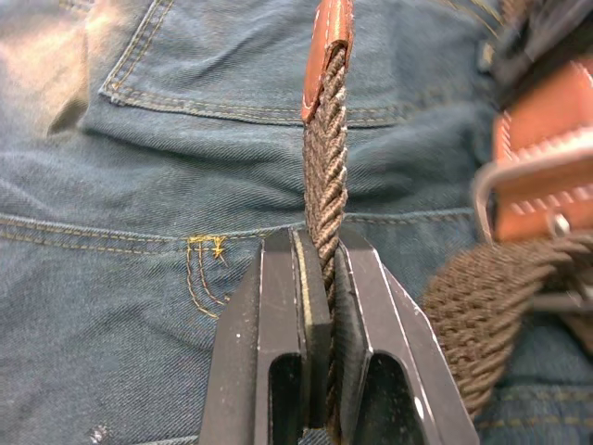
Measure pixel <131, 130> to pixel <309, 93>, straight line. [m] Round it. Answer: 0.11 m
the depth at pixel <16, 431>? [m] Round it. Answer: 0.12 m
Estimate depth: pixel <491, 64>. [m] Round it. Answer: 0.14 m
how far between pixel <422, 56> and pixel <258, 163>
[m] Round it. Answer: 0.08 m
Tell me the distance from the camera to pixel <234, 162>. [m] Round it. Answer: 0.15 m
